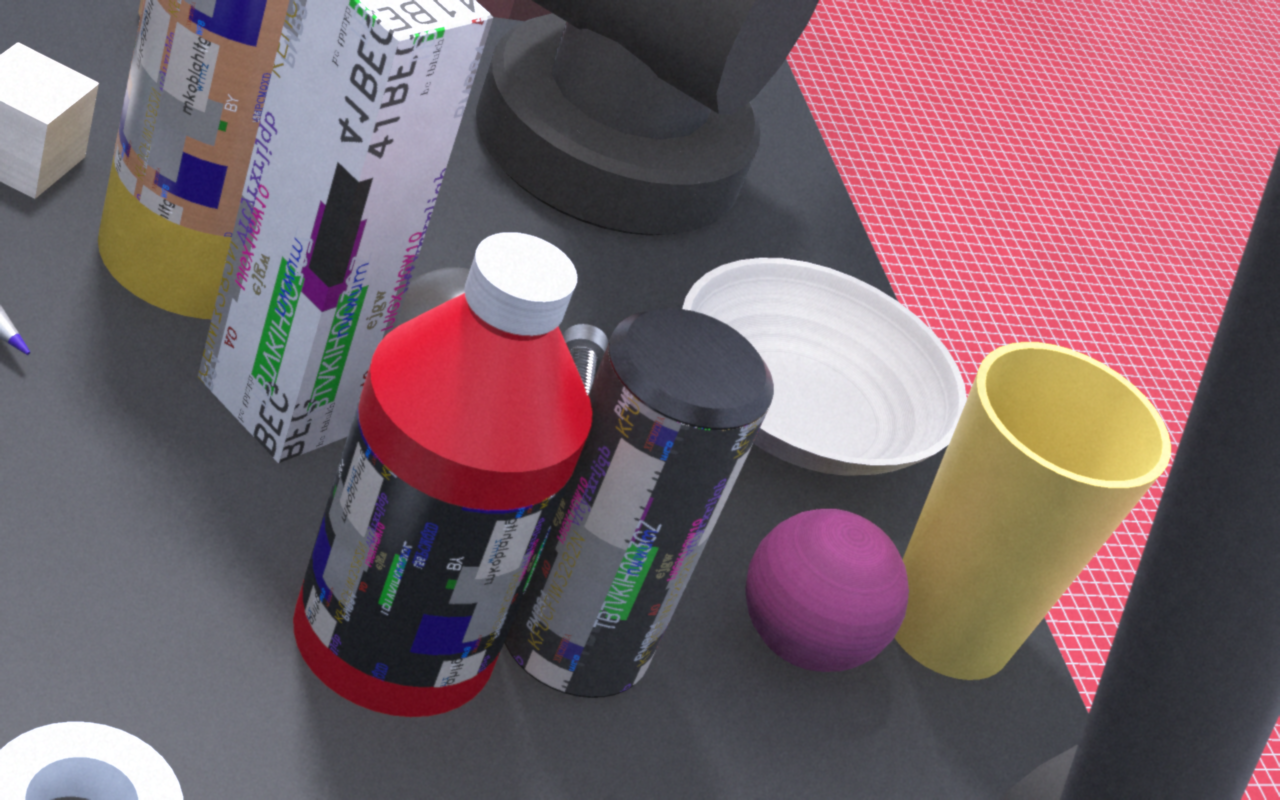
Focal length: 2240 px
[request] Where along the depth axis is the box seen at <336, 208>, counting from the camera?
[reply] Around 28.2 inches.
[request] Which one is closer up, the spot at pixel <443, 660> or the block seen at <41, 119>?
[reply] The spot at pixel <443, 660>.
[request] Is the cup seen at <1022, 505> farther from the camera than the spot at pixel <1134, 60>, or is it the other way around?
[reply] The spot at pixel <1134, 60>.
